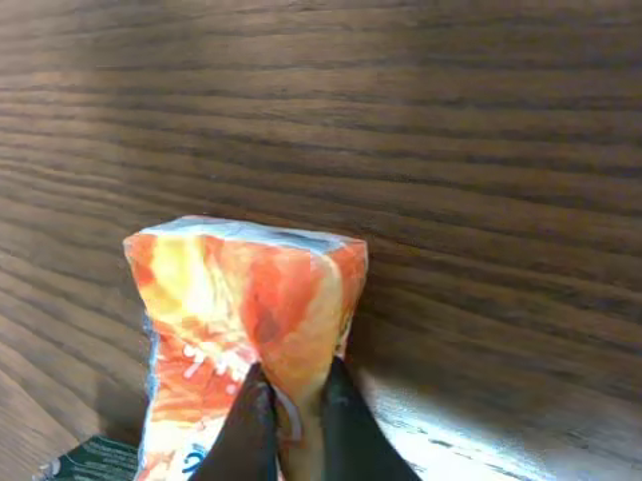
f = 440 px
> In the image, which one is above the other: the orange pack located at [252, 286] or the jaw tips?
the orange pack located at [252, 286]
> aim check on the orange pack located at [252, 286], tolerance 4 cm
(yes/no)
yes
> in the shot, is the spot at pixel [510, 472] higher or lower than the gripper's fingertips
lower
